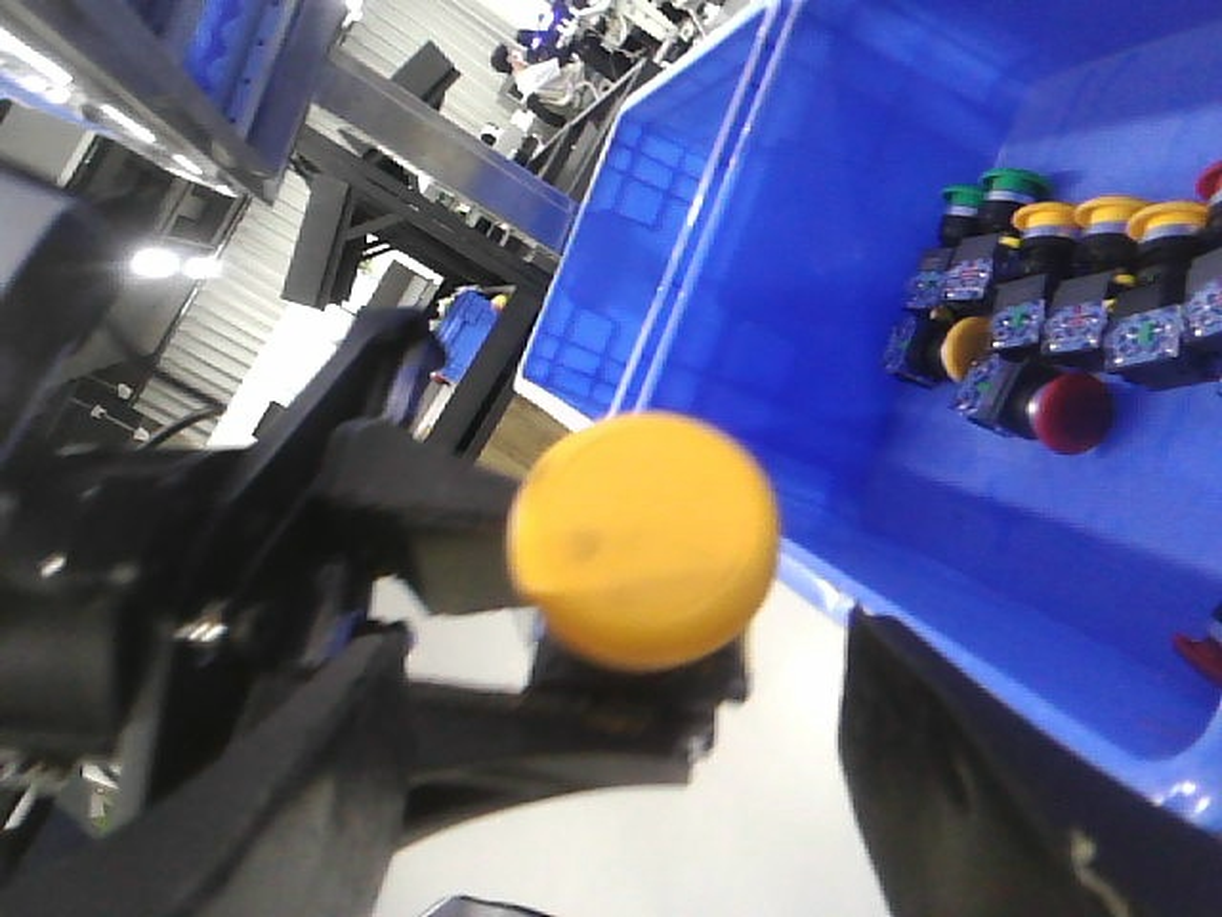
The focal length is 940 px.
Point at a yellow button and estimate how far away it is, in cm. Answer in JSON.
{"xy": [642, 520], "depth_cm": 13.1}
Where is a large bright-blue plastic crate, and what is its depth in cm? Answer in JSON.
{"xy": [736, 306], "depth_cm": 56.5}
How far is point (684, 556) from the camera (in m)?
0.127
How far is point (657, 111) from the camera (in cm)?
92.7
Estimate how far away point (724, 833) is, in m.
0.548
